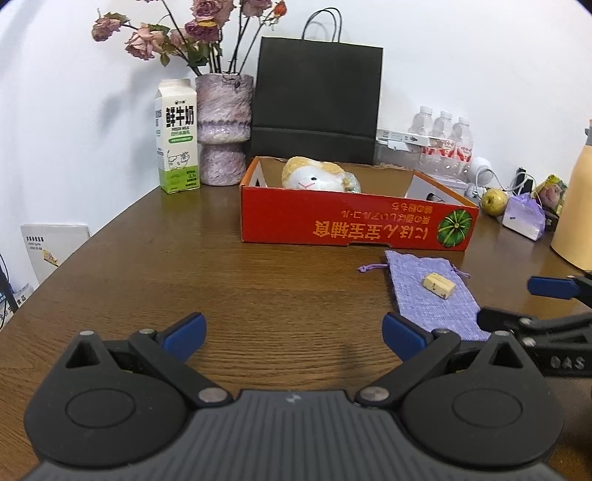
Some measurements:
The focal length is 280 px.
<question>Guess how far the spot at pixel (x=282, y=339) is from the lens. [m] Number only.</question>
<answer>0.20</answer>
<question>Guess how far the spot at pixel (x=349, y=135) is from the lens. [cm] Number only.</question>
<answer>52</answer>
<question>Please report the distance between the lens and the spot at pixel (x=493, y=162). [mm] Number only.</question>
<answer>646</answer>
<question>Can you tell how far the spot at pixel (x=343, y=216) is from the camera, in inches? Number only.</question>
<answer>13</answer>
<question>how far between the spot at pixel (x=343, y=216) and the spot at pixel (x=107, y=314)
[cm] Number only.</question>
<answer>27</answer>
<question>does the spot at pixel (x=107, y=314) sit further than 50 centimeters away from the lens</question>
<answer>Nope</answer>
